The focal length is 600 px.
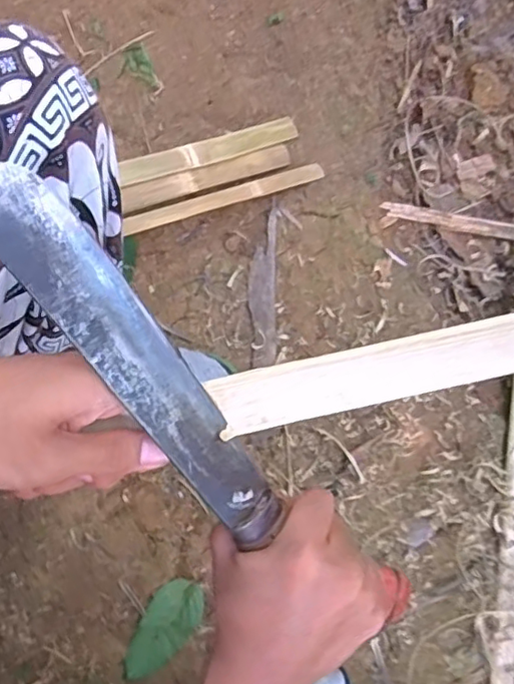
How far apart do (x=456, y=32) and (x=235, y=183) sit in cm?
53.0

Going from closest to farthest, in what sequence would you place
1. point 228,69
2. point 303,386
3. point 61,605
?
point 303,386 < point 61,605 < point 228,69

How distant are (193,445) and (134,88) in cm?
69.3

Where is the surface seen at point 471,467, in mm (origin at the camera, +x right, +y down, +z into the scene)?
(269, 161, 798)

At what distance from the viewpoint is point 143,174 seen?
0.734 metres

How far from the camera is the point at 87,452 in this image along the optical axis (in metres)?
0.275

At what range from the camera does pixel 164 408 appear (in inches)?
11.39

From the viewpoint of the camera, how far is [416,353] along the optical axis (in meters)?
0.318

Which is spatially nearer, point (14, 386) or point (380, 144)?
point (14, 386)

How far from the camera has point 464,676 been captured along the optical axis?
2.387 ft

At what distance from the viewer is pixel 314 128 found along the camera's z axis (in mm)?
881

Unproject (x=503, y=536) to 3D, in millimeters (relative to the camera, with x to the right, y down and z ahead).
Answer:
(301, 242, 777)

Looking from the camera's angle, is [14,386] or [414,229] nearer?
[14,386]

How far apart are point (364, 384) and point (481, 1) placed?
1011 millimetres

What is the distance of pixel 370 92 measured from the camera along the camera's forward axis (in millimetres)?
938

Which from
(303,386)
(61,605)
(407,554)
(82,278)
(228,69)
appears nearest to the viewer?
(82,278)

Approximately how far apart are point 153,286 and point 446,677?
0.590m

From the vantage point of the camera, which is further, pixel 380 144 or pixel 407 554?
pixel 380 144

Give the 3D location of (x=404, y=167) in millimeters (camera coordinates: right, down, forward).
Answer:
(219, -263, 955)

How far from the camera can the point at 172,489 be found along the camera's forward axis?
0.729 meters

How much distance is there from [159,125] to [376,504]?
0.585 metres

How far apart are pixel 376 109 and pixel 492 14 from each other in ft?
1.048

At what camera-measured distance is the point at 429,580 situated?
753 mm
